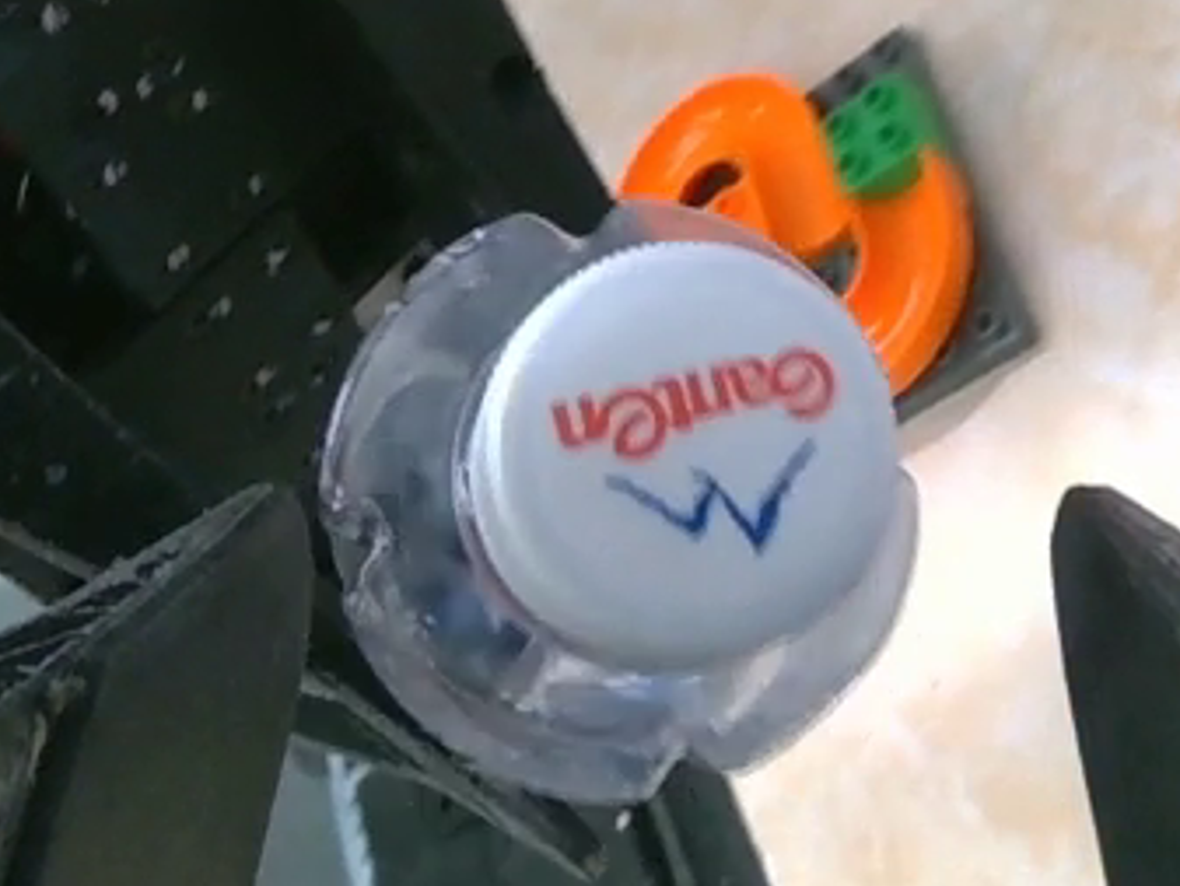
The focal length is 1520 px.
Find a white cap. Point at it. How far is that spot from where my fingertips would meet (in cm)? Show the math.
Where the fingertips would meet: at (681, 517), depth ~ 14.9 cm
White cap: at (684, 411), depth ~ 11.2 cm
Ahead = object depth - fingertip depth = 11.2 - 14.9 = -3.7 cm
Right of the fingertips ~ 0.1 cm
Down from the fingertips ~ -1.3 cm
Straight-line distance = sqrt(ahead**2 + right**2 + down**2) = sqrt((-3.7)**2 + 0.1**2 + (-1.3)**2) = 3.9 cm
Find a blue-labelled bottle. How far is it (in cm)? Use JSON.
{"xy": [614, 474], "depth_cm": 11.0}
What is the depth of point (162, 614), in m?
0.107
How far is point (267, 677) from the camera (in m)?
0.133
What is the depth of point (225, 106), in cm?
19.2
